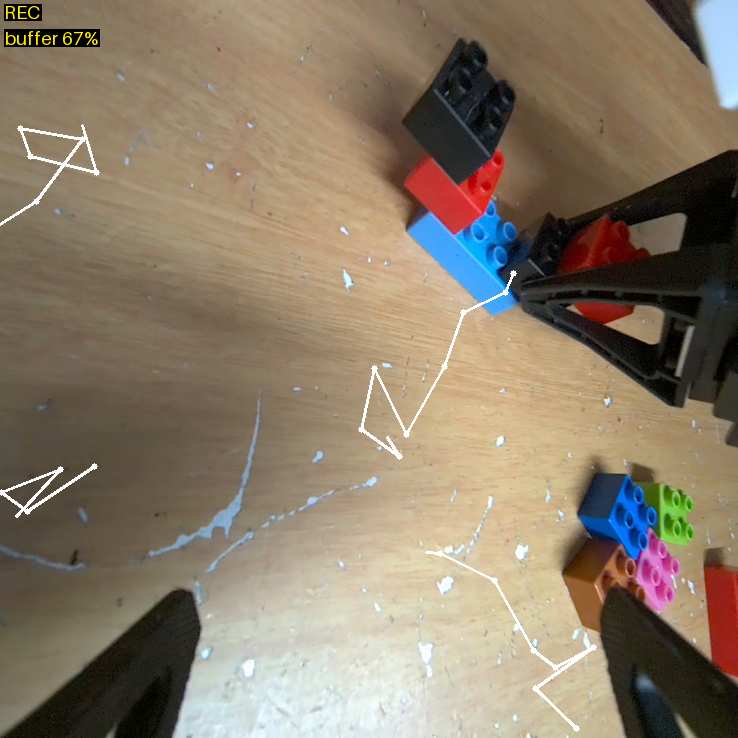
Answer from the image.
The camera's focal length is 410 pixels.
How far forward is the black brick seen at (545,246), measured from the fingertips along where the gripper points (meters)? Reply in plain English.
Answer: 0.14 metres along the approach axis.
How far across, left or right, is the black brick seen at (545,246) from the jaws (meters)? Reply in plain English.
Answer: 0.07 metres to the right or so.
